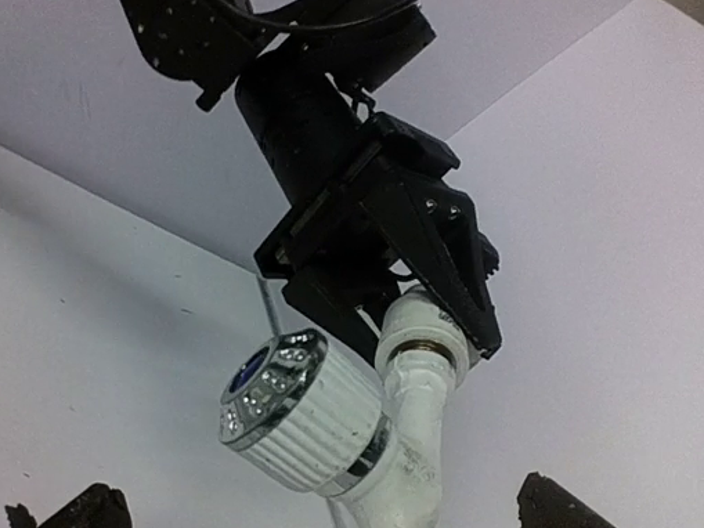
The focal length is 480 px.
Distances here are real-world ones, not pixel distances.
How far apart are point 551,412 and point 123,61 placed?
0.697 meters

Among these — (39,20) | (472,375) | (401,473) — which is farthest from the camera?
(472,375)

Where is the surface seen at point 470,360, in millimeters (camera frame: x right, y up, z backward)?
(50, -40, -191)

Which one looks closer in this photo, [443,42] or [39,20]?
[39,20]

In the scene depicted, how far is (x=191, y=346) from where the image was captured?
598mm

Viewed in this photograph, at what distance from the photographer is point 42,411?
35.8cm

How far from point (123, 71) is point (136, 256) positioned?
254 millimetres

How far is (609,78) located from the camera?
656 mm

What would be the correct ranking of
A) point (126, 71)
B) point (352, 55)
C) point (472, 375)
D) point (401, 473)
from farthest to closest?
1. point (472, 375)
2. point (126, 71)
3. point (352, 55)
4. point (401, 473)

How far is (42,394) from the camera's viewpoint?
0.369 metres

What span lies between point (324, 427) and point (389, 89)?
65.6cm

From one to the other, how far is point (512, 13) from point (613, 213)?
0.347 meters

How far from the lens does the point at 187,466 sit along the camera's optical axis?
1.505 ft

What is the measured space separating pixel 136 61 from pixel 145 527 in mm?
532

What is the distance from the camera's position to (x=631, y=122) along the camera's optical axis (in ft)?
2.016

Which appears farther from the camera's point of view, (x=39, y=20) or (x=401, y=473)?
(x=39, y=20)

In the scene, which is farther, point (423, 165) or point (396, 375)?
point (423, 165)

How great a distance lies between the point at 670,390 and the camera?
0.474 metres

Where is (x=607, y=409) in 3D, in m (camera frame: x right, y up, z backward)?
(0.317, -0.176, -0.511)

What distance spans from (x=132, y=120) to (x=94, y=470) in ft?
1.464

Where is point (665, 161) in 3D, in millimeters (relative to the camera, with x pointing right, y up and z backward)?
(445, 146, -566)

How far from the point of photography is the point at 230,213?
0.764 meters

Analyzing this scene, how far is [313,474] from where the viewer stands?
0.405ft
